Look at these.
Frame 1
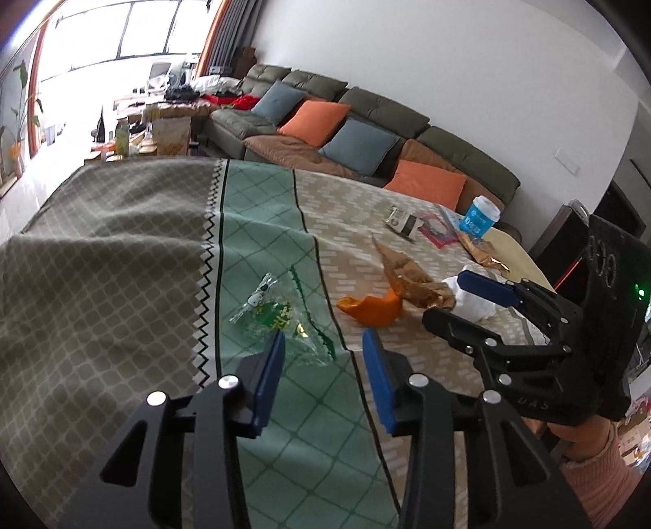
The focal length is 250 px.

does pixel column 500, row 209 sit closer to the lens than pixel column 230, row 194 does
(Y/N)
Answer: N
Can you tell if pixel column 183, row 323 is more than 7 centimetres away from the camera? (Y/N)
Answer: Y
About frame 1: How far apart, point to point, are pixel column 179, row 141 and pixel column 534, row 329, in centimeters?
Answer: I'd say 119.7 centimetres.
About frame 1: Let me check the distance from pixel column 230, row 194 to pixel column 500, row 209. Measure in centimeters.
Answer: 141.3 centimetres
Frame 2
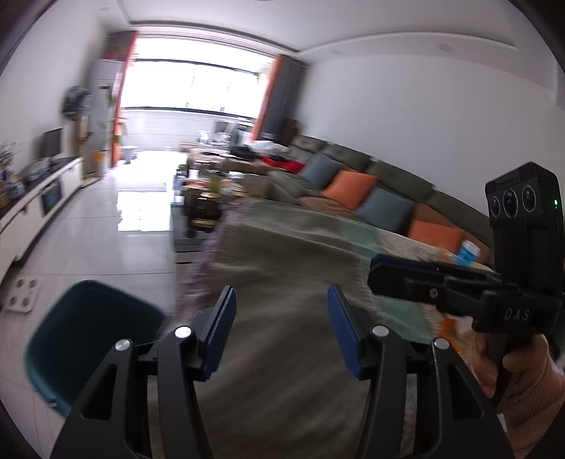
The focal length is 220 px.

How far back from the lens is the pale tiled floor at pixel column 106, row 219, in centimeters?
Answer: Depth: 144.0 centimetres.
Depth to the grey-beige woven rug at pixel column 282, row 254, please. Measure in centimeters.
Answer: The grey-beige woven rug at pixel column 282, row 254 sits about 29.8 centimetres away.
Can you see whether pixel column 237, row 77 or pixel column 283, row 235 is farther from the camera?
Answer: Pixel column 237, row 77 is deeper.
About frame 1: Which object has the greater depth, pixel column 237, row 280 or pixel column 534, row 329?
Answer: The farther one is pixel column 534, row 329.
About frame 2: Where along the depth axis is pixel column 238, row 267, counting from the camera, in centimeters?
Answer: I'd estimate 24.1 centimetres.
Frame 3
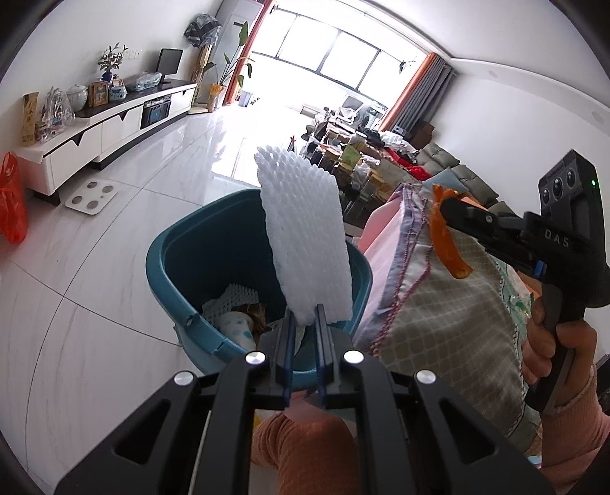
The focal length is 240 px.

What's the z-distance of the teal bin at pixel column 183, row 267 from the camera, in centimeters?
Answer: Somewhere near 22.5 centimetres.
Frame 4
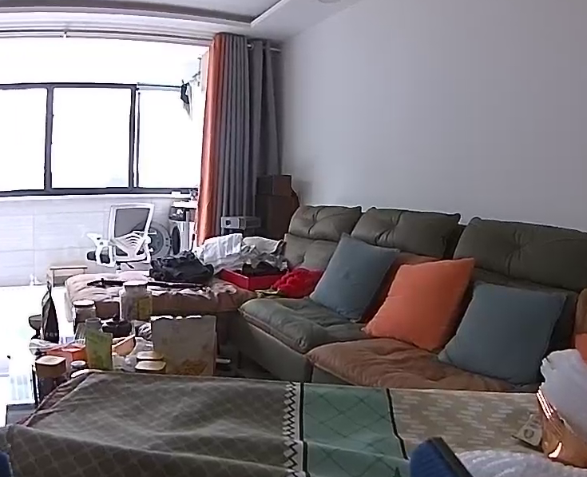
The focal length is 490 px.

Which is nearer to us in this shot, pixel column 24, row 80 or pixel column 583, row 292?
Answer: It's pixel column 583, row 292.
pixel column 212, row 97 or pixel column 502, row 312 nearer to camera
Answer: Closer: pixel column 502, row 312
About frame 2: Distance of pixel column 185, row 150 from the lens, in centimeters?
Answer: It's roughly 397.7 centimetres from the lens.
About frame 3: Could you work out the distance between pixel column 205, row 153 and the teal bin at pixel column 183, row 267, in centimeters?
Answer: Around 178.3 centimetres.
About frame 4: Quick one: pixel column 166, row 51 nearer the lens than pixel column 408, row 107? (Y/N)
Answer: N
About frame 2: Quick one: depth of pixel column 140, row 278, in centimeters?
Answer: Depth: 106.1 centimetres.
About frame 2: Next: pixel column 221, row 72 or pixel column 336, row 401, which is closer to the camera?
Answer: Pixel column 336, row 401 is the nearer one.
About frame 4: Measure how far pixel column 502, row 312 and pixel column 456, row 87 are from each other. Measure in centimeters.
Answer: It comes to 129.3 centimetres.
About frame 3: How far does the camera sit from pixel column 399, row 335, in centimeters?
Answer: Somewhere near 13.7 centimetres.
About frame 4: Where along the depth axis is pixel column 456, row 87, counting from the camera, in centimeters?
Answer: Its depth is about 238.1 centimetres.
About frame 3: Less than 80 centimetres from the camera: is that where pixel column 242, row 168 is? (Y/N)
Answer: N
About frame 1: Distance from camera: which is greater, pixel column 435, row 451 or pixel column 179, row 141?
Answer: Pixel column 179, row 141 is further.
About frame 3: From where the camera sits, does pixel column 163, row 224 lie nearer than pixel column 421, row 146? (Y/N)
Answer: Y
